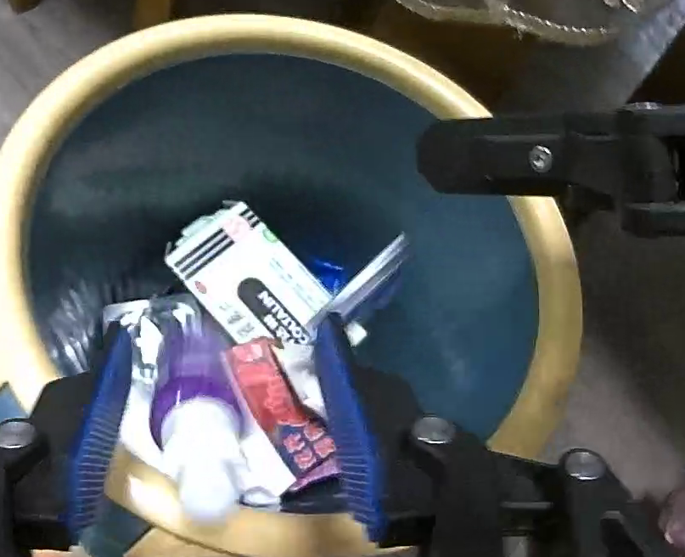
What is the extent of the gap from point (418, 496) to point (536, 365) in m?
0.154

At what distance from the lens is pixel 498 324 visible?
0.847 ft

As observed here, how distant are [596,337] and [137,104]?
570mm

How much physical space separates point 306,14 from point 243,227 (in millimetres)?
523

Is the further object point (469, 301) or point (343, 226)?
point (343, 226)

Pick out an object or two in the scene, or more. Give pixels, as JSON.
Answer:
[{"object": "purple bottle", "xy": [184, 398]}]

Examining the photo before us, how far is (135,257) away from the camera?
1.049 ft

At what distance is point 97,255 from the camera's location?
273 mm

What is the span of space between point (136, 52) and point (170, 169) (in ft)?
0.289

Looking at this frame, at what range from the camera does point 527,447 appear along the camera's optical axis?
0.184 metres

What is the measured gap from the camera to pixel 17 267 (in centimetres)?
15.4

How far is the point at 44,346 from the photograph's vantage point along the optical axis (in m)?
0.147

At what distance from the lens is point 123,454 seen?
14.0cm

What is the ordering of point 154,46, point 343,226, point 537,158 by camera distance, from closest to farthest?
1. point 537,158
2. point 154,46
3. point 343,226

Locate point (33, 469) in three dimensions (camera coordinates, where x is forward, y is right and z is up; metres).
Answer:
(0.070, -0.047, -0.033)

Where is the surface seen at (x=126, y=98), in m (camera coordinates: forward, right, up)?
(0.225, -0.102, 0.086)

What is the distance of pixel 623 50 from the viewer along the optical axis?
42.06 inches

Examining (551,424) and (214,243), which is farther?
(214,243)
